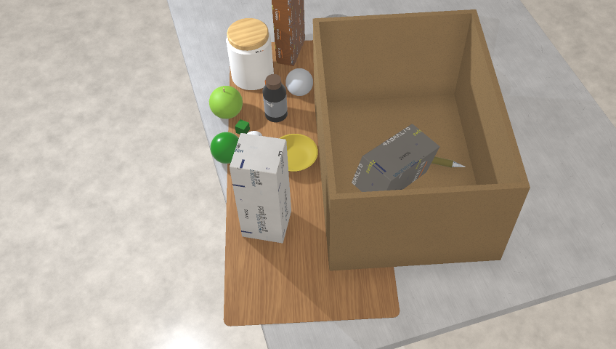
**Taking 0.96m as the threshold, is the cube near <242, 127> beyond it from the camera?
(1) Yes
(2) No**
1

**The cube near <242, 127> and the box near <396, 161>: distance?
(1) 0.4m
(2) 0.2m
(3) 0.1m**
1

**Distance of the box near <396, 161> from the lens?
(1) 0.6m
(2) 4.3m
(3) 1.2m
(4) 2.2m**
3

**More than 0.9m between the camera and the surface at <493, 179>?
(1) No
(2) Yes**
2

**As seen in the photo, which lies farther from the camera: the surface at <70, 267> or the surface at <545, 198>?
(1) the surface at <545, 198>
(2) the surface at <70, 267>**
2

